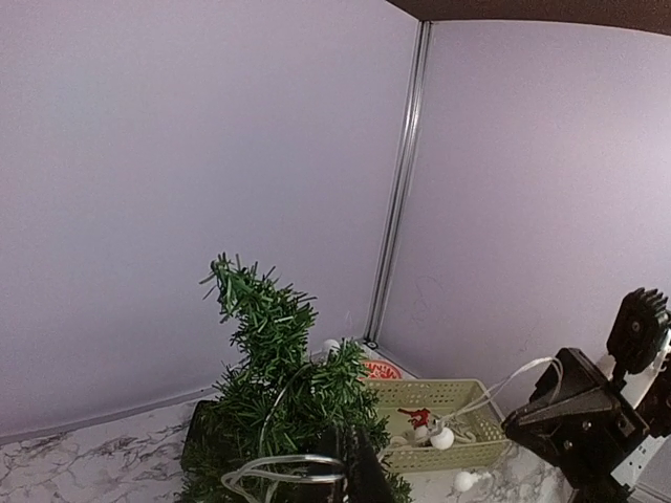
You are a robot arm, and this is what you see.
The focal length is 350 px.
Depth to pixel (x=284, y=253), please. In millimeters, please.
Approx. 782 millimeters.
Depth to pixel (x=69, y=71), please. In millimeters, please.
Approx. 375 millimeters.
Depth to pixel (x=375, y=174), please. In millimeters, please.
Approx. 892 millimeters.
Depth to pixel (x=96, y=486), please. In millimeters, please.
Approx. 411 millimeters.
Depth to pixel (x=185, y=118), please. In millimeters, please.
Approx. 534 millimeters.
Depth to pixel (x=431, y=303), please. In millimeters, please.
Approx. 936 millimeters.
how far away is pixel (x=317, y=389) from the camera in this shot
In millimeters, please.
Approx. 225 millimeters.
